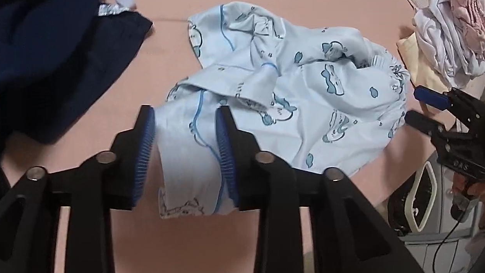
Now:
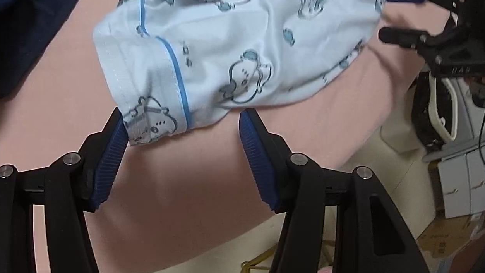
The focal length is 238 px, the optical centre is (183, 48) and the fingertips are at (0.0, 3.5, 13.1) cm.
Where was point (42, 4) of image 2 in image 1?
[94, 55]
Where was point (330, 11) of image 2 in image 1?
[350, 138]
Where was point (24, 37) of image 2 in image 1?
[71, 89]
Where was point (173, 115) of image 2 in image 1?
[204, 211]
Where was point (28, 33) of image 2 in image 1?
[76, 85]
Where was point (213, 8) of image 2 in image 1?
[258, 118]
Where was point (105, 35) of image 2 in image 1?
[162, 128]
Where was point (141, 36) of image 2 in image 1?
[194, 138]
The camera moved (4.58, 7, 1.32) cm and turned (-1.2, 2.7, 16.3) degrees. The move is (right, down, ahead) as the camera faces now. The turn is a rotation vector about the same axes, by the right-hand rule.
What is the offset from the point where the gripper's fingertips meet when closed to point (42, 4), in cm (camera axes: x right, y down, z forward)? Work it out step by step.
Match in image 1: (94, 55)
Lens distortion: too large to triangulate
Depth ≈ 19.7 cm
Right of the camera ≈ -13.6 cm
Down from the camera ≈ -4.3 cm
From the fingertips = (right, down, depth) − fingertips = (-13.6, -4.3, 19.7) − (0.0, 3.5, 13.1) = (-13.6, -7.8, 6.6) cm
If I closed now, would that point be between the fingertips? no
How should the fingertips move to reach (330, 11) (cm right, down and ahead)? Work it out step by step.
Match in image 1: (350, 138)
Lens distortion: too large to triangulate
Depth ≈ 18.6 cm
Right of the camera ≈ 13.5 cm
Down from the camera ≈ -3.4 cm
From the fingertips = (right, down, depth) − fingertips = (13.5, -3.4, 18.6) − (0.0, 3.5, 13.1) = (13.5, -6.9, 5.5) cm
If I closed now, would that point be between the fingertips? no
